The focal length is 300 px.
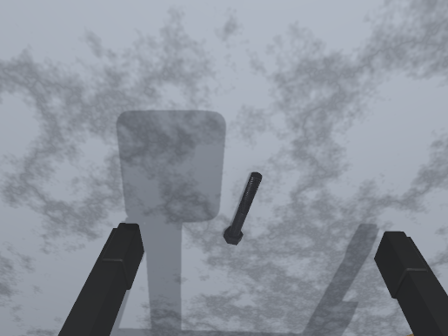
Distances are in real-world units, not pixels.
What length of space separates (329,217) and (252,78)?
75 mm

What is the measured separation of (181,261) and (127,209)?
41 mm

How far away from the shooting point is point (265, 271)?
0.535 ft

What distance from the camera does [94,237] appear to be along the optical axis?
0.154 m

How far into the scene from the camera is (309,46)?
0.327ft

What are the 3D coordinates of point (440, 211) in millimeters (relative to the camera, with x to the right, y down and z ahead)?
(99, 20, 136)

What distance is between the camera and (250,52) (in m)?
0.102

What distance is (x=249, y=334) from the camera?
19.9cm

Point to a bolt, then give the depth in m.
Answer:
(246, 199), 0.129 m

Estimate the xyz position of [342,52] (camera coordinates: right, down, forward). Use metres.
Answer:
(0.040, -0.039, 0.100)

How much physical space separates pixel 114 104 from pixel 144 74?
1.7cm

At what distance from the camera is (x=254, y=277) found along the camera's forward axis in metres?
0.167

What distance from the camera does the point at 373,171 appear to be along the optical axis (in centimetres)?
12.5

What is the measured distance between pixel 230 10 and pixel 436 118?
86 millimetres

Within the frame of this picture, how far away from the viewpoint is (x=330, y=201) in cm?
13.5
